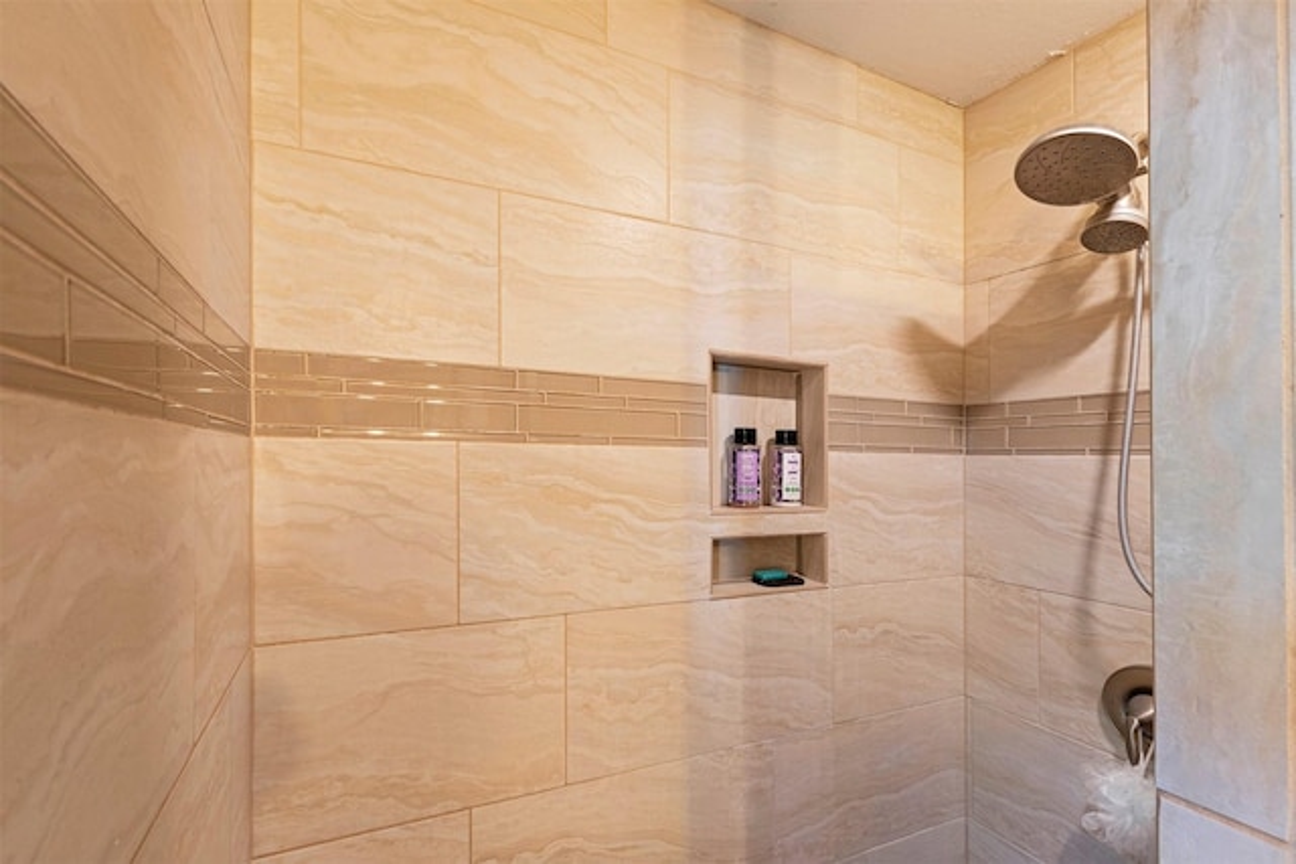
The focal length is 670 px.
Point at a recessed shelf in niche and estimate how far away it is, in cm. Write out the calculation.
Position in the image: (768, 413)
Edges: (744, 355), (802, 508)
Size in pixels = sqrt((802 - 744)^2 + (508 - 355)^2) = 164 px
Real size ≈ 41.2 cm
Depth = focal length * real size / size in pixels = 670 * 41.2 / 164 = 168.3 cm
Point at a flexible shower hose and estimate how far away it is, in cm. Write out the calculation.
Position in the image: (1128, 432)
Edges: (1137, 581), (1145, 241)
Size in pixels = sqrt((1145 - 1137)^2 + (581 - 241)^2) = 340 px
Real size ≈ 73.2 cm
Depth = focal length * real size / size in pixels = 670 * 73.2 / 340 = 144.2 cm
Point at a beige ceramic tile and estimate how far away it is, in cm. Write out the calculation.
Position in the image: (403, 729)
Edges: (254, 769), (561, 684)
Size in pixels = sqrt((561 - 254)^2 + (769 - 684)^2) = 319 px
Real size ≈ 58.0 cm
Depth = focal length * real size / size in pixels = 670 * 58.0 / 319 = 121.8 cm
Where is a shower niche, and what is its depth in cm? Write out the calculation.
Position in the image: (768, 523)
Edges: (768, 357), (768, 591)
Size in pixels = 591 - 357 = 234 px
Real size ≈ 58.2 cm
Depth = focal length * real size / size in pixels = 670 * 58.2 / 234 = 166.6 cm
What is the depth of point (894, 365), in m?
1.749
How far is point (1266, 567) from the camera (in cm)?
61.4
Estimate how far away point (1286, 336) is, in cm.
60.9
